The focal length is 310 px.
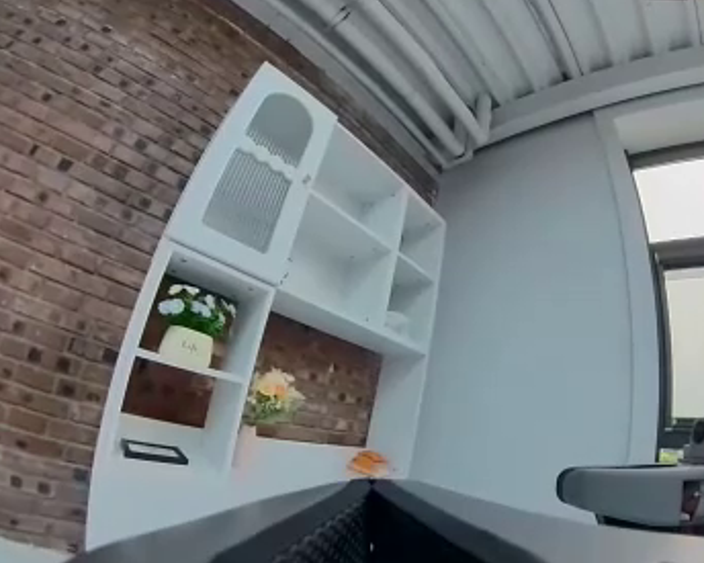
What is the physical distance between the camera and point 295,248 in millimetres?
1137

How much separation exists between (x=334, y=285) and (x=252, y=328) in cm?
51.2

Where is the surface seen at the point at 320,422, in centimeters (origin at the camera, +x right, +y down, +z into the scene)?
(-13.5, 57.1, 116.9)

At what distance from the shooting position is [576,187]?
1360mm

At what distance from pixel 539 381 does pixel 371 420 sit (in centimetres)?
77.7

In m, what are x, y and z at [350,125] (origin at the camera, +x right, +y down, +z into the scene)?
(-0.011, -0.826, 1.593)

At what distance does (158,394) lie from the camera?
2.625 ft

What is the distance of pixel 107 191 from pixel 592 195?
6.428 ft

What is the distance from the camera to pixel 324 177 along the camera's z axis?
4.227ft

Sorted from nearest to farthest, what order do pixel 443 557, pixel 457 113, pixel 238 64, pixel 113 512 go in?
1. pixel 443 557
2. pixel 113 512
3. pixel 238 64
4. pixel 457 113

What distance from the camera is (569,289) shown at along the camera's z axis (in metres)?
1.18

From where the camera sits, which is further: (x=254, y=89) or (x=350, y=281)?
(x=350, y=281)

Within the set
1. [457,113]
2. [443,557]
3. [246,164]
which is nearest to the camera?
[443,557]

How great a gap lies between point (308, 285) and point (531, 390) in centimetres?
100.1

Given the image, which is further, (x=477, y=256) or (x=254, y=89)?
(x=477, y=256)

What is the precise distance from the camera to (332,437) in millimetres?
1198

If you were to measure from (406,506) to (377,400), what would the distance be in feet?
4.19

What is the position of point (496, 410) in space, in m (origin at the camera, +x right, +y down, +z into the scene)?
(0.622, 0.543, 1.167)

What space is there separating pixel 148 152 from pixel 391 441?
1.36 m

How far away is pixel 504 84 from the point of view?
168.3 centimetres

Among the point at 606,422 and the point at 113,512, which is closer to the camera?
the point at 113,512

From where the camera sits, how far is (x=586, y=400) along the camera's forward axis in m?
0.94

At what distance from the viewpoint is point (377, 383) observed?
56.06 inches
